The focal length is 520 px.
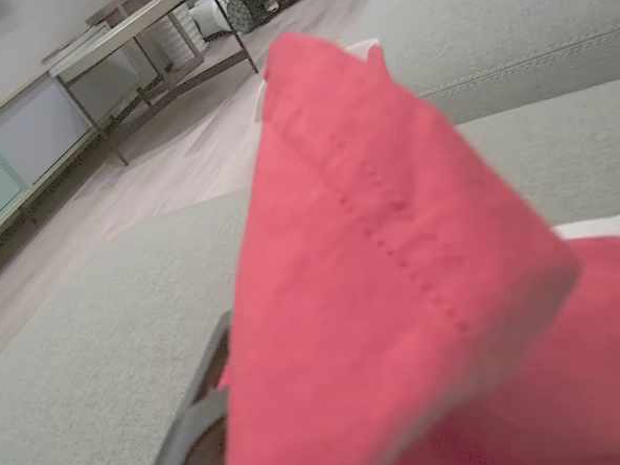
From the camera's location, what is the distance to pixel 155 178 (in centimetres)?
191.5

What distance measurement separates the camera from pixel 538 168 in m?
0.28

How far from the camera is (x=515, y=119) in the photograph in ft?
1.11

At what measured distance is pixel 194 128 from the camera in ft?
7.11

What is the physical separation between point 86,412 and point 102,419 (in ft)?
0.07

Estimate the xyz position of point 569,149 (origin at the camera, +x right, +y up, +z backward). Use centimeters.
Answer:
(13.0, 4.1, -28.0)

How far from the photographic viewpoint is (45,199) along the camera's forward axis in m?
2.60

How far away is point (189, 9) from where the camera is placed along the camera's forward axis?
3475mm

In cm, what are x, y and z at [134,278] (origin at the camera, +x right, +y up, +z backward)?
(-15.1, -3.9, -42.9)

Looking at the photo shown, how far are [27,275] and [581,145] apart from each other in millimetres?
1940

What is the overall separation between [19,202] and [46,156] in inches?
10.98

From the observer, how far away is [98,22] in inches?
112.02

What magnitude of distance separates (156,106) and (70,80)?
1.356 feet

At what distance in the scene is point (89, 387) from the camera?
0.32 metres

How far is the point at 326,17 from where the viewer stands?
8.173 feet

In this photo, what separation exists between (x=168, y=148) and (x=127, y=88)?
798 mm

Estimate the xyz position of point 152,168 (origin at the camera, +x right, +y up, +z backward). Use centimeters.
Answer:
(-63.1, 25.5, -203.7)
